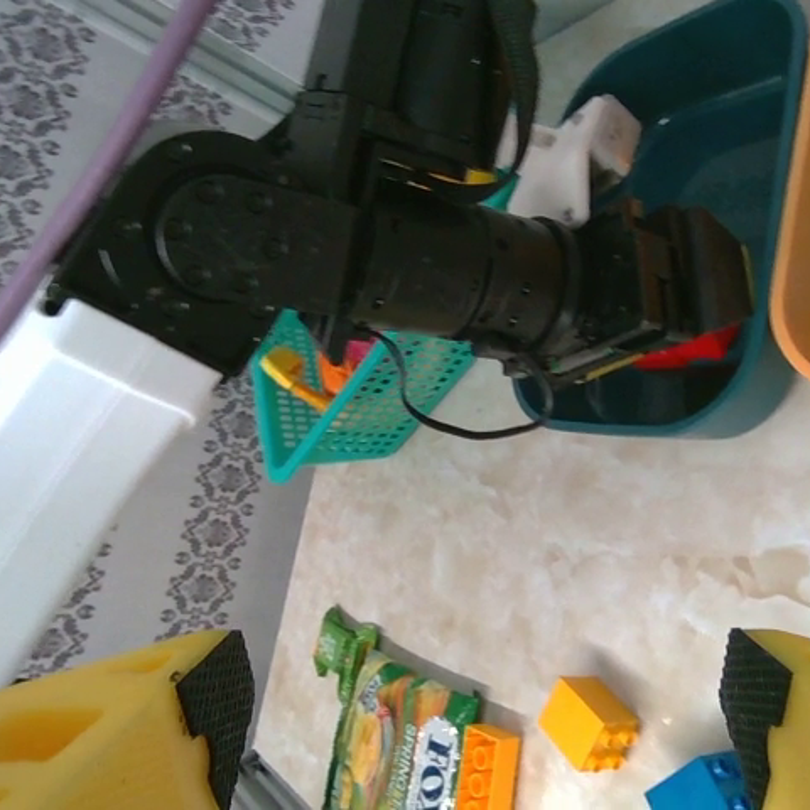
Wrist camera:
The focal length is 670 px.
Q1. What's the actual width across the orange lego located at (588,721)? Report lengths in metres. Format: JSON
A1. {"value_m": 0.051}

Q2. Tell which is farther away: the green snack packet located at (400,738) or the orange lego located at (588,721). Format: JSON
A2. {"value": "green snack packet"}

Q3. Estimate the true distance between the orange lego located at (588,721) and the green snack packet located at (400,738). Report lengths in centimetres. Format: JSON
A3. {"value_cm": 17.9}

